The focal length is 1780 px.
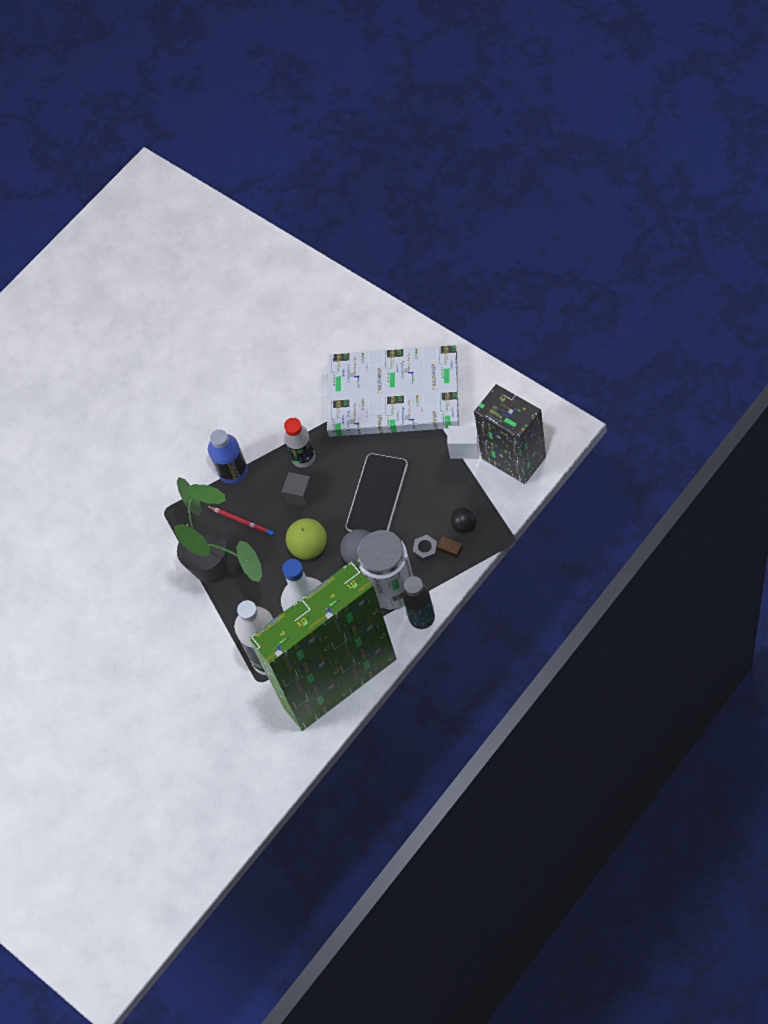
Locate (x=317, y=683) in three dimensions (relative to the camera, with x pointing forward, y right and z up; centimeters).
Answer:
(284.0, -10.6, -27.3)

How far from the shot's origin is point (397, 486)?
122.66 inches

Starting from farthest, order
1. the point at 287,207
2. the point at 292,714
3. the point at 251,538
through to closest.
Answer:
the point at 287,207, the point at 251,538, the point at 292,714

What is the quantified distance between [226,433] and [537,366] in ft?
3.618

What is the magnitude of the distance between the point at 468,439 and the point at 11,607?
2.784 feet

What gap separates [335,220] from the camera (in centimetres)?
423.3

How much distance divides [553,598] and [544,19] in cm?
157.8

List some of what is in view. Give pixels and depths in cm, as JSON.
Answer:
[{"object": "book", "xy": [392, 390], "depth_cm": 318.9}, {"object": "jar", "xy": [385, 566], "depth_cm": 289.0}]

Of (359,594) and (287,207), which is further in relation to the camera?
(287,207)

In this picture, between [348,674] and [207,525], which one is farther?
[207,525]

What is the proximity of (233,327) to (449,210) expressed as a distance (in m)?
1.046

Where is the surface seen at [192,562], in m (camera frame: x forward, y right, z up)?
(3.021, -0.324, -0.085)

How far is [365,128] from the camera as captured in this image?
4348 millimetres

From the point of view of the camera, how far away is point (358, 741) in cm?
362.4

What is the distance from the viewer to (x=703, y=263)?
404.3 centimetres

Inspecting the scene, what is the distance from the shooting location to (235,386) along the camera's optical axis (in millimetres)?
3264

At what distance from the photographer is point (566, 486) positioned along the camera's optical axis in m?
3.829

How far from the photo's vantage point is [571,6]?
4.441 meters
